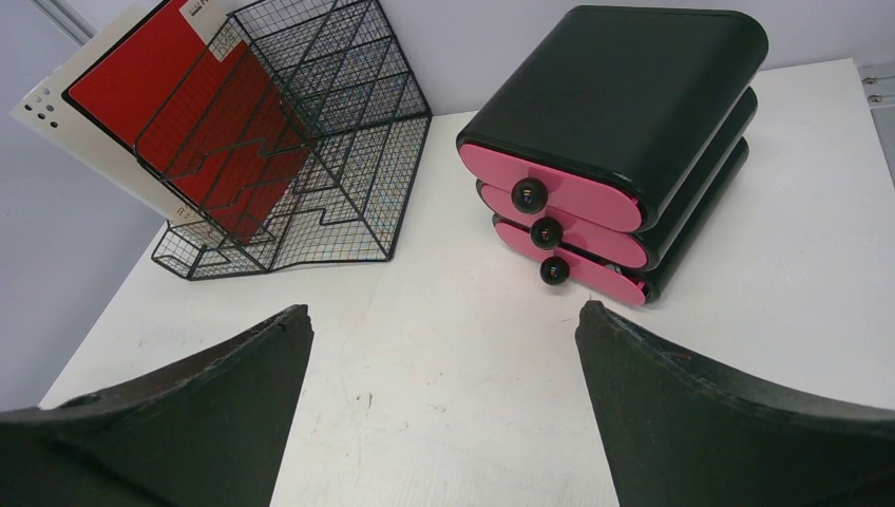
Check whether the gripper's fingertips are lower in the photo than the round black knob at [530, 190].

Yes.

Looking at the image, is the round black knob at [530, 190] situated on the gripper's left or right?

To reach the round black knob at [530, 190], the hand has to go right.

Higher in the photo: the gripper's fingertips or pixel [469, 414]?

In the photo, the gripper's fingertips appear higher than pixel [469, 414].

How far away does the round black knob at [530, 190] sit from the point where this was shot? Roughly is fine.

From where the picture was taken, the round black knob at [530, 190] is about 36 centimeters away.

